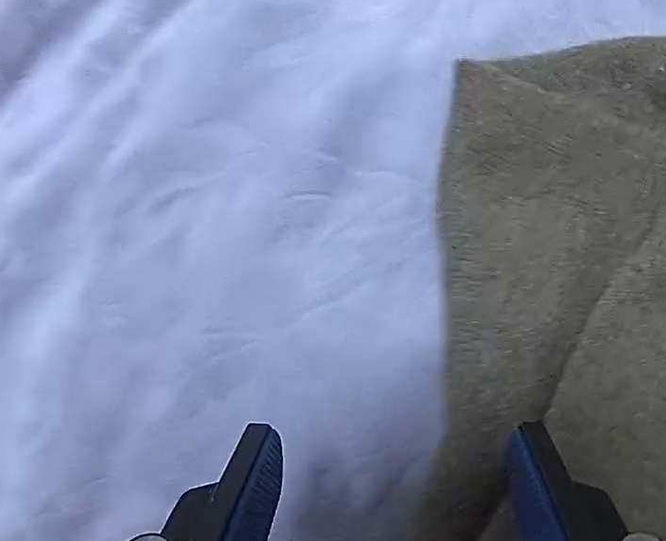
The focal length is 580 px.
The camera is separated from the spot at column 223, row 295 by 176 millimetres.
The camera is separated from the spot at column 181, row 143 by 195 millimetres.
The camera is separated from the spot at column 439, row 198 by 156 millimetres.
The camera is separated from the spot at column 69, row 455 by 179 millimetres.
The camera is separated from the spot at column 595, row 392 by 117 millimetres.
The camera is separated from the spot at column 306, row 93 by 183 millimetres.
